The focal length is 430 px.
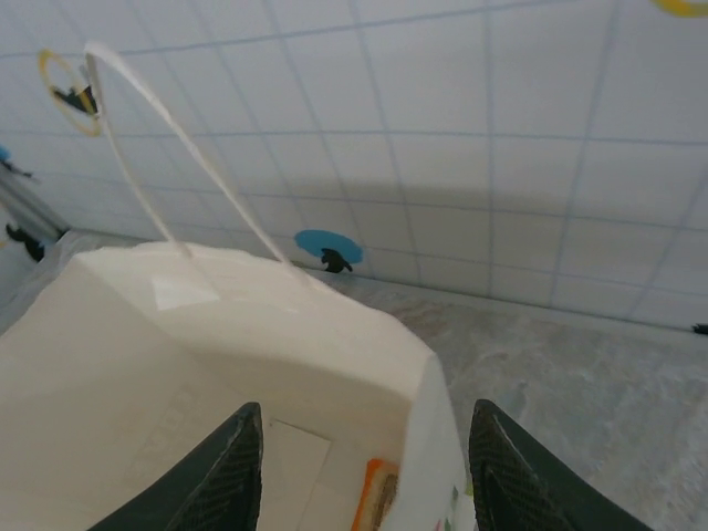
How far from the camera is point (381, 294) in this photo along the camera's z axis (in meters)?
0.49

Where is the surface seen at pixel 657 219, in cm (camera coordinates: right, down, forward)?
(21.8, -3.4, 31.3)

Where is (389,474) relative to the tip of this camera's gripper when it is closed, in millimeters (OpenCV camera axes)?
(25, 142, 271)

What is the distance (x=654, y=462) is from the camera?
325 mm

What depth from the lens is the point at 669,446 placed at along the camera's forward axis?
0.33m

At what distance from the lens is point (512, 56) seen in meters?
0.26

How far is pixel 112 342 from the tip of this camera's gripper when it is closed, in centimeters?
21.3

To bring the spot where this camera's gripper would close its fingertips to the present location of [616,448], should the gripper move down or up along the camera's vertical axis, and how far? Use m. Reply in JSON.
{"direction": "down", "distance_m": 0.109}

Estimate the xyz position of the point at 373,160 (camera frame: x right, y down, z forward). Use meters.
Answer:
(0.013, -0.090, 0.371)

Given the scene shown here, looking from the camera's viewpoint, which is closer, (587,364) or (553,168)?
(553,168)

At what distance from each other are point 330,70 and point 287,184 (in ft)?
0.50

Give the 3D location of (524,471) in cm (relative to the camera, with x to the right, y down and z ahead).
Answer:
(2.5, 3.0, 6.4)

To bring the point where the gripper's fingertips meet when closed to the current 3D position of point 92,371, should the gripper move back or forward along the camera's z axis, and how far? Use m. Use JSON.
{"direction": "forward", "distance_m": 0.149}

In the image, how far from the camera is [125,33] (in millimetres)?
355

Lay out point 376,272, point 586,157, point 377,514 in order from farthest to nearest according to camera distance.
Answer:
point 376,272, point 377,514, point 586,157

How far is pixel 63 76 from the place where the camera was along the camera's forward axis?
0.43 meters

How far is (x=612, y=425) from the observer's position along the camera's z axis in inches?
13.70

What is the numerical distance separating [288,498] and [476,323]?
23.9 cm

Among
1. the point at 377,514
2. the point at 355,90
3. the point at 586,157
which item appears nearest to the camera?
the point at 586,157

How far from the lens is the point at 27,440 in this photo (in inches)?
8.64

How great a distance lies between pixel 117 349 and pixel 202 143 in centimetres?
25.3

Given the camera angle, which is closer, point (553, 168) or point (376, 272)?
point (553, 168)

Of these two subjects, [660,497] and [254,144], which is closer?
[660,497]

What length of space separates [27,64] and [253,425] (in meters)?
0.53

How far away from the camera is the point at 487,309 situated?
17.49 inches

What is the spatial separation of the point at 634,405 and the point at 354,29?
361mm

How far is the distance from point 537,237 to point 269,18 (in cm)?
27.2
